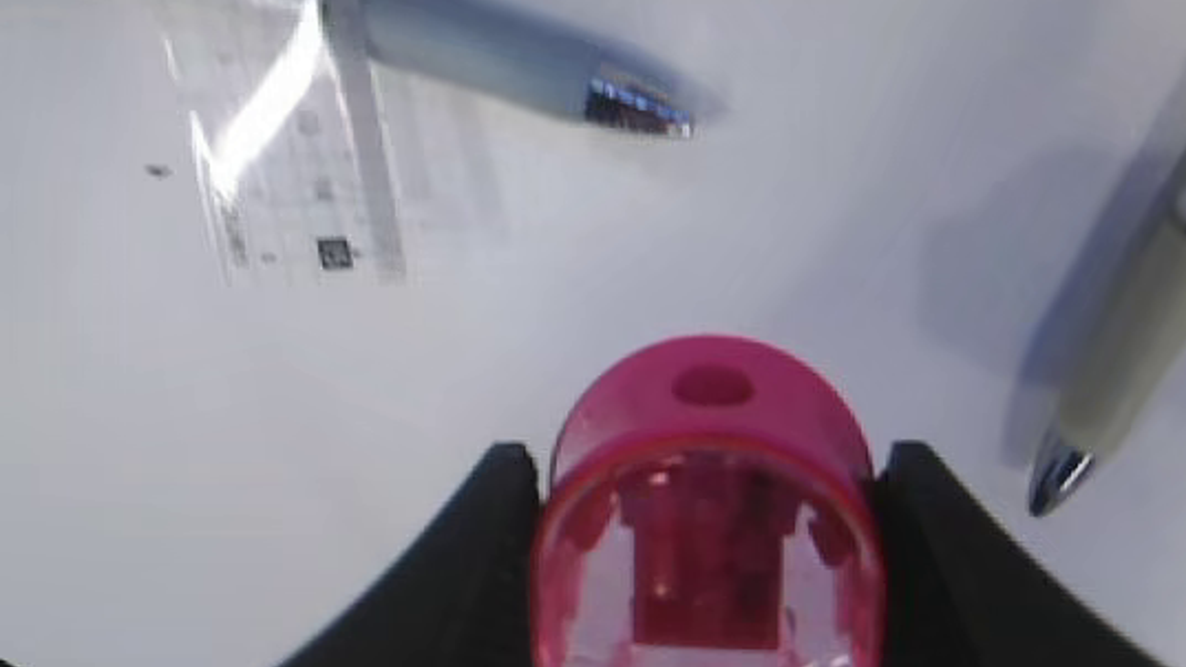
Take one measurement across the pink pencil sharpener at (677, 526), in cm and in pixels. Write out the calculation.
Real span ≈ 3.2 cm
Endpoints: (539, 526), (873, 526)
Span in the image = 873 - 539 = 334 px
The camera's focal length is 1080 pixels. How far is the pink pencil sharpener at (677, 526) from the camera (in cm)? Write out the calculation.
Distance from the camera = focal length · real span / span in the image = 1080 · 3.2 / 334 = 10.3 cm
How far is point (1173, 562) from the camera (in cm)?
19.2
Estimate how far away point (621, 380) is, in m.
0.11
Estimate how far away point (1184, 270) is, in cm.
15.9
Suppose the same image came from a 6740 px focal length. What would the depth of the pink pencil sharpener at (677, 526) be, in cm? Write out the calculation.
Distance from the camera = focal length · real span / span in the image = 6740 · 3.2 / 334 = 64.6 cm
